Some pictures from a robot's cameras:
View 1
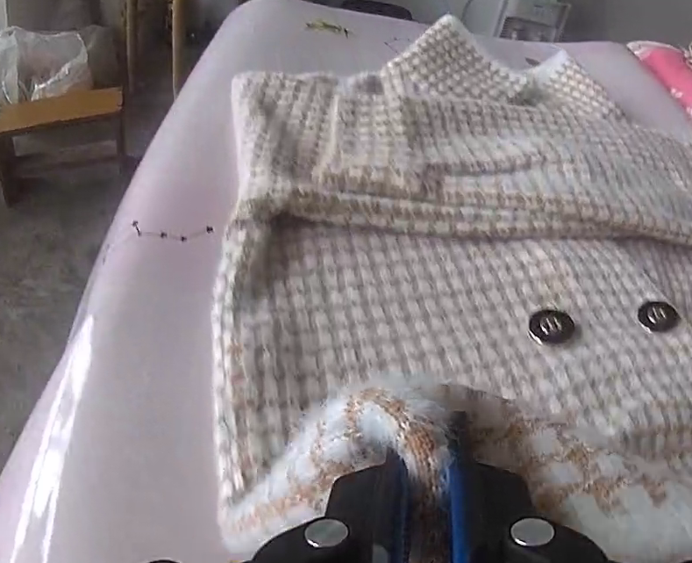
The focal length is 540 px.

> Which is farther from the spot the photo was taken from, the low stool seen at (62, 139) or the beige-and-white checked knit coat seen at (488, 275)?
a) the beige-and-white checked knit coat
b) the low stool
b) the low stool
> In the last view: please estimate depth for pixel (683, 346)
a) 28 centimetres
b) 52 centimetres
a) 28 centimetres
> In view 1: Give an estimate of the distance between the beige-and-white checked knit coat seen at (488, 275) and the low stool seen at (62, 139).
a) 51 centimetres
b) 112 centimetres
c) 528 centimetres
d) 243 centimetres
b) 112 centimetres
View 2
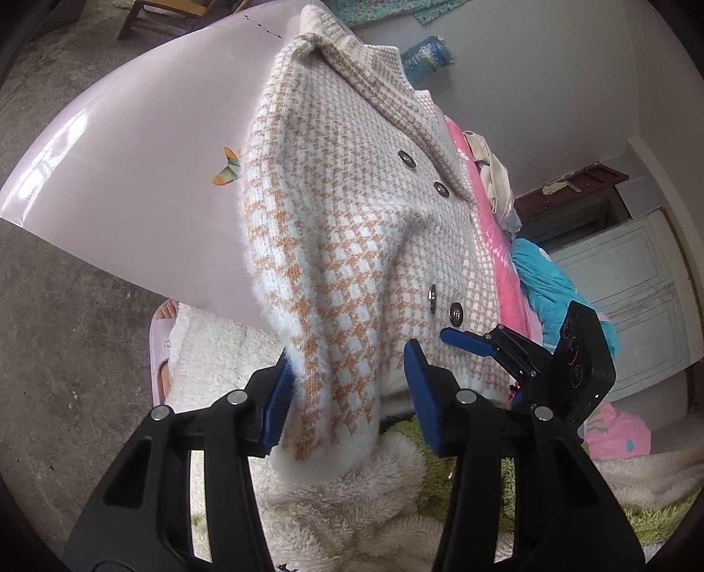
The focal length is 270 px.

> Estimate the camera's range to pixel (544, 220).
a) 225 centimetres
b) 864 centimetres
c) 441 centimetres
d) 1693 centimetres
a) 225 centimetres
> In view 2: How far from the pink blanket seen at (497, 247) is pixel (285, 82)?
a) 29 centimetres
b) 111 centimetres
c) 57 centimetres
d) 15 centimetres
c) 57 centimetres
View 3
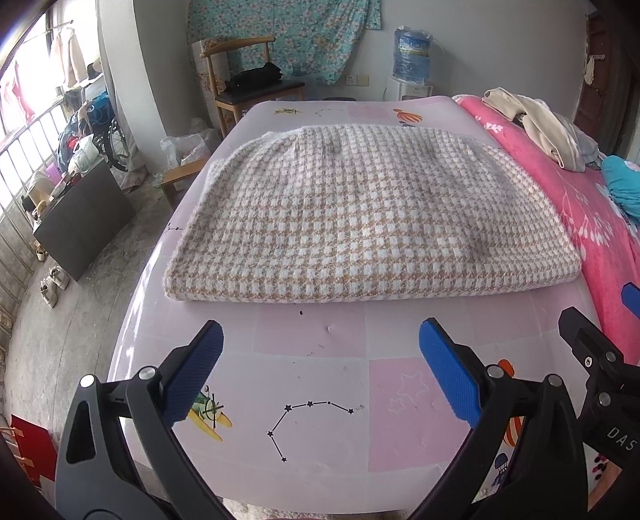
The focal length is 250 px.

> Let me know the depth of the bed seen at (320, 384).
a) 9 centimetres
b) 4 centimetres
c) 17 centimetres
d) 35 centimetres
c) 17 centimetres
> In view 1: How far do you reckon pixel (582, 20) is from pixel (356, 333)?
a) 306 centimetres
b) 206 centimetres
b) 206 centimetres
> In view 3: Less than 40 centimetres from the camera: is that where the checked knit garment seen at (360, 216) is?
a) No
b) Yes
b) Yes
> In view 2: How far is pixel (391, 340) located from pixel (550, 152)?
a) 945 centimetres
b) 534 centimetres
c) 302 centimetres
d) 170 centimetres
c) 302 centimetres
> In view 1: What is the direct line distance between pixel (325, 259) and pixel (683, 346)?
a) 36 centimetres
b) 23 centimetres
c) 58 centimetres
b) 23 centimetres
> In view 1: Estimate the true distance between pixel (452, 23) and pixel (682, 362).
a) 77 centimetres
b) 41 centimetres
b) 41 centimetres
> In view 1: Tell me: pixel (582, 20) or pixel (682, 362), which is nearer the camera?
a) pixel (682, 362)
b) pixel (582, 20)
a) pixel (682, 362)
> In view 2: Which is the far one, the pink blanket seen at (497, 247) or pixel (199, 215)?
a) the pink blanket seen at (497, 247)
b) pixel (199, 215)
a) the pink blanket seen at (497, 247)
